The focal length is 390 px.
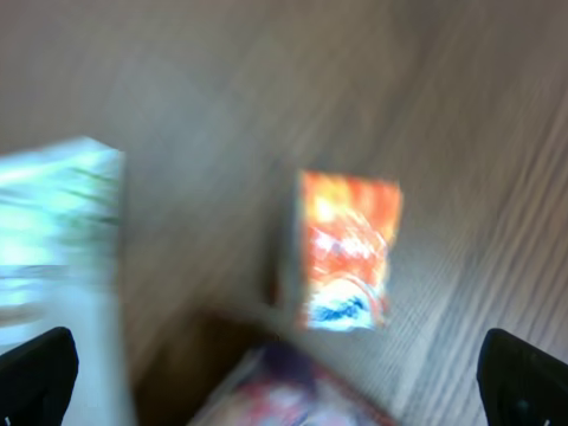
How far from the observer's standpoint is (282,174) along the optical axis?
0.20 m

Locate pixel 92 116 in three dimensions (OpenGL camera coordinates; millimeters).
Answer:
(-95, 48, -186)

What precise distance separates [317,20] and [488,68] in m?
0.10

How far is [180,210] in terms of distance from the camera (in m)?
0.19

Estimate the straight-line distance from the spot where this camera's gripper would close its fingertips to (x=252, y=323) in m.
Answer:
0.11

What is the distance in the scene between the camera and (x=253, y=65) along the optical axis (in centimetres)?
20.0

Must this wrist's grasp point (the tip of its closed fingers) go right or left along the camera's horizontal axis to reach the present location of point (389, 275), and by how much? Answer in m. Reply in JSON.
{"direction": "right", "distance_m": 0.063}

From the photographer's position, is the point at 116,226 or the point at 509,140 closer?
the point at 116,226

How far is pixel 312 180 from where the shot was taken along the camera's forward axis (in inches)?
6.97

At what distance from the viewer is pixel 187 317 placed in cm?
19.6

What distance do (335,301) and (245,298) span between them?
0.162 feet

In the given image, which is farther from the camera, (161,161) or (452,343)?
(452,343)

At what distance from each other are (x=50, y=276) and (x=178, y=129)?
90mm

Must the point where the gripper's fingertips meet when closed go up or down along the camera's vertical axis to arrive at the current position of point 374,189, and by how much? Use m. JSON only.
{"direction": "up", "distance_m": 0.045}

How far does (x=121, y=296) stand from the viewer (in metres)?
0.19

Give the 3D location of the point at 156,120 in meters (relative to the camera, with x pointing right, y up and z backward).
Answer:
(-0.064, 0.047, -0.192)

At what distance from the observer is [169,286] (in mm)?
194

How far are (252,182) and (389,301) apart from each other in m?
0.10

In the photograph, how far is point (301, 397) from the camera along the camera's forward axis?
149 millimetres

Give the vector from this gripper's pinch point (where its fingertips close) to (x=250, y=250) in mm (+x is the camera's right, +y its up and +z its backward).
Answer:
(-14, 14, -106)

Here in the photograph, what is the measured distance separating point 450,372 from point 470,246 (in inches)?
2.87

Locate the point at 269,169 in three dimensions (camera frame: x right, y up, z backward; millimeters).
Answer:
(-8, 23, -202)

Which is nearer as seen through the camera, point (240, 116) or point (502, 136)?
point (240, 116)

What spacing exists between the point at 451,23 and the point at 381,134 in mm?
76

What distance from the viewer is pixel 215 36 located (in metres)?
0.20
